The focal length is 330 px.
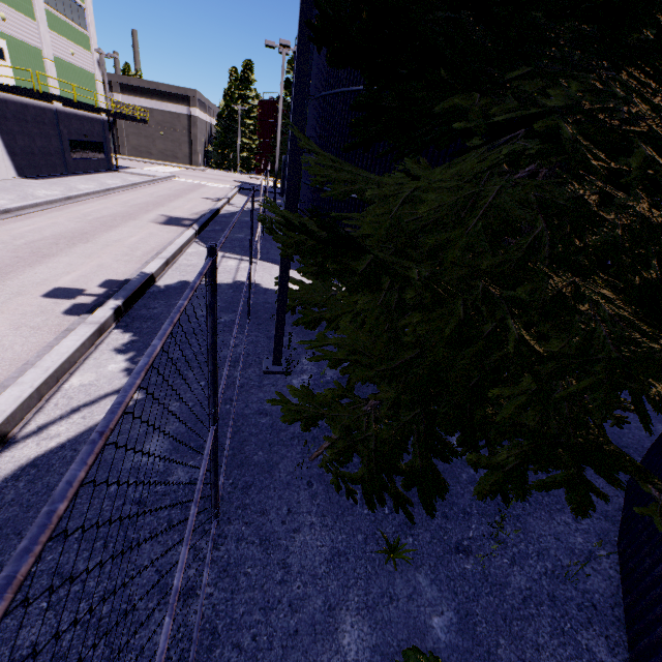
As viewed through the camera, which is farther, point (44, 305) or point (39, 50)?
point (39, 50)

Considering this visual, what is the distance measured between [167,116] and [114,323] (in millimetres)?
59987

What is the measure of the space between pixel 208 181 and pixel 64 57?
15507mm

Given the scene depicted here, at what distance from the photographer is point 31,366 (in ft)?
18.9

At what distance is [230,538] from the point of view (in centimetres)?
365

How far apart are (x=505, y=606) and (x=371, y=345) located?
3.20 metres

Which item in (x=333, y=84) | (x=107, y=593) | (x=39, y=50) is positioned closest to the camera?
(x=107, y=593)

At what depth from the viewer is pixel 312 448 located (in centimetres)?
496

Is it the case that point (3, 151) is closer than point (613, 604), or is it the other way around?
point (613, 604)

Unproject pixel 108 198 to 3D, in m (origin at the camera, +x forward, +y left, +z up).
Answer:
(21.05, 14.17, 8.45)

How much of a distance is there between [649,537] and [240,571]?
450 centimetres

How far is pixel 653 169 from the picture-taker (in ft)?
9.12

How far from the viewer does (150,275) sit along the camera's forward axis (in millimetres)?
9766

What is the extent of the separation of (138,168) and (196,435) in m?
48.9

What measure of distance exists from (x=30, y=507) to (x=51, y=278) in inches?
305

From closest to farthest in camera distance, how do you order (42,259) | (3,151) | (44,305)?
(44,305), (42,259), (3,151)

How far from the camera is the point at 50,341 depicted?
6.46 metres

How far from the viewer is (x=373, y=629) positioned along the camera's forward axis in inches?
122

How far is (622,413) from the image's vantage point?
23.2ft

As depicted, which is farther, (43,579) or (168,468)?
(168,468)

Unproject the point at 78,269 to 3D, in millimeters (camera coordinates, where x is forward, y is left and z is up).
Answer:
(10055, 7682, 1870)

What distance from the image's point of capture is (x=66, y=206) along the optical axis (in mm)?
17312

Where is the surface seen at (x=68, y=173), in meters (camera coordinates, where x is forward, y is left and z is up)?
(27.19, 21.54, 12.96)
